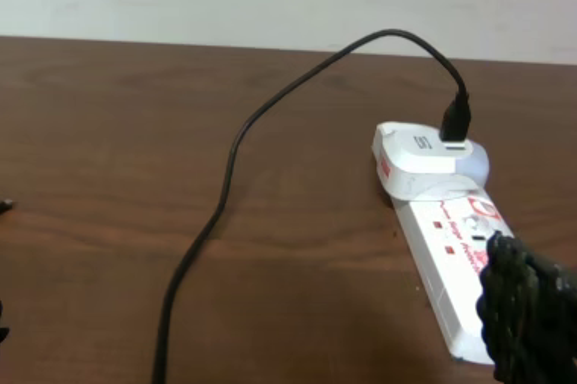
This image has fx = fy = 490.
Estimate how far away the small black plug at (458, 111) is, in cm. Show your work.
Real span ≈ 3.4 cm
Edges: (451, 142), (463, 93)
Apparent span = √((463 − 451)² + (142 − 93)²) = 50 px
Depth = focal length × real span / apparent span = 490 × 3.4 / 50 = 33.3 cm
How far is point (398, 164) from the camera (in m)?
0.329
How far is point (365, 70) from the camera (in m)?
0.575
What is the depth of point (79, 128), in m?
0.451
